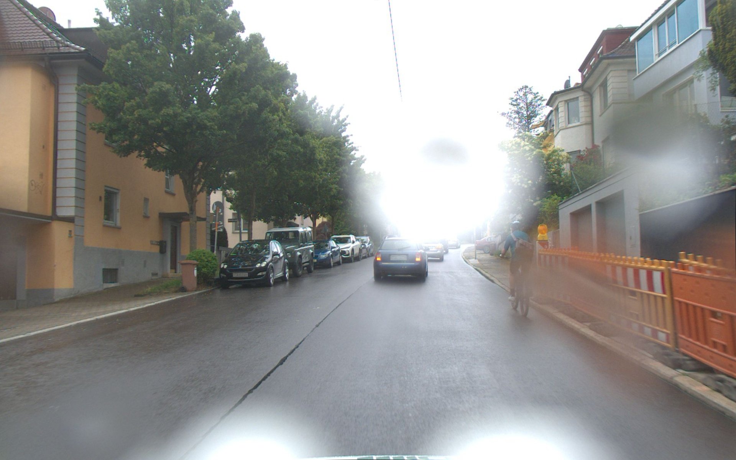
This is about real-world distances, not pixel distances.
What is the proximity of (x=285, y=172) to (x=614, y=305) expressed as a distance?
766 inches

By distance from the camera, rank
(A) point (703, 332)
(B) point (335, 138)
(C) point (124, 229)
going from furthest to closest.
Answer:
(B) point (335, 138) > (C) point (124, 229) > (A) point (703, 332)

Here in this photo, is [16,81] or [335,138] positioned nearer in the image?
[16,81]

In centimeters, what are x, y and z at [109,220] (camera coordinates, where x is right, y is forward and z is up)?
(-1036, 2420, 22)

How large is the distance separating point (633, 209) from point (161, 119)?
12.9m

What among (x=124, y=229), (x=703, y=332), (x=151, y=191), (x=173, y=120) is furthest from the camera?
(x=151, y=191)

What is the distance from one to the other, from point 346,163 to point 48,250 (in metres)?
26.0

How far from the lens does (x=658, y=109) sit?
83.9 ft

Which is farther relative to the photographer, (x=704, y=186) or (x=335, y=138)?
(x=335, y=138)

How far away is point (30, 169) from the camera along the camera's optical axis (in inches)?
751

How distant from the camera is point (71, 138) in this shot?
2010cm

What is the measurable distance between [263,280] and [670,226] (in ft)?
39.6

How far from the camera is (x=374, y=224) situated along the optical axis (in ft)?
225

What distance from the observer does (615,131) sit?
3178 cm

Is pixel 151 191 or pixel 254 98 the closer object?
pixel 254 98

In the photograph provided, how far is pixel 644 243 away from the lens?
1392 centimetres

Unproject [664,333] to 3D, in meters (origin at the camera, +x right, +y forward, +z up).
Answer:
(3.50, 7.48, -1.23)

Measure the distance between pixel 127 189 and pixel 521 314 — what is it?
1698cm

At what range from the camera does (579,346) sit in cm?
865

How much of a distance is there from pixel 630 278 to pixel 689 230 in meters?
4.01

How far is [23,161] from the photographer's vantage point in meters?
19.1

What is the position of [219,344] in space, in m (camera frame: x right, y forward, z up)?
(-2.21, 8.83, -1.61)

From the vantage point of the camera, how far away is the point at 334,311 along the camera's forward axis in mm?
12488
